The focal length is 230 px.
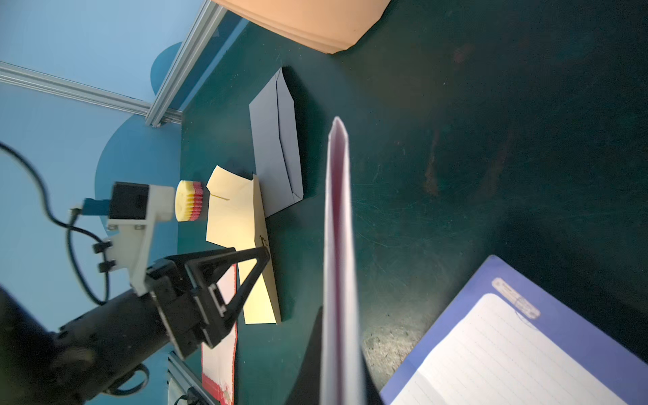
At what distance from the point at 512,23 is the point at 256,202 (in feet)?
1.168

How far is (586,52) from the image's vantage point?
0.474ft

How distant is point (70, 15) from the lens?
0.472m

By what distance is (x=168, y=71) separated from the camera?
63.6 centimetres

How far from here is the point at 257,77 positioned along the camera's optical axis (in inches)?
17.31

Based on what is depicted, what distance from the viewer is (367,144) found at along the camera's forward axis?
0.254 m

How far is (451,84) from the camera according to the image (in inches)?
7.80

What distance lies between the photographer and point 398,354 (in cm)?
21.2

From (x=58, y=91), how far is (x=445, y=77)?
934 mm

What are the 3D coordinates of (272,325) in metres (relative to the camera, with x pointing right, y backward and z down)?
(-0.080, -0.350, 0.193)

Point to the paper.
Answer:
(338, 245)

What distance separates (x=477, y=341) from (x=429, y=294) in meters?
0.047

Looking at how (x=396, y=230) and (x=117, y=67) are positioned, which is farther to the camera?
(x=117, y=67)

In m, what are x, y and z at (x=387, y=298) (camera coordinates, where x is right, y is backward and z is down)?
(0.063, -0.224, 0.099)

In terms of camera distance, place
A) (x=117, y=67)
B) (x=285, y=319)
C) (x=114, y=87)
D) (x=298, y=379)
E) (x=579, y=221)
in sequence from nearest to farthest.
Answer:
(x=298, y=379) → (x=579, y=221) → (x=285, y=319) → (x=117, y=67) → (x=114, y=87)

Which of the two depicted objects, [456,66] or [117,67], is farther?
[117,67]

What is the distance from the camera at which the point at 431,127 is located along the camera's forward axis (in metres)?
0.207

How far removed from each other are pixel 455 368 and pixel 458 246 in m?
0.083
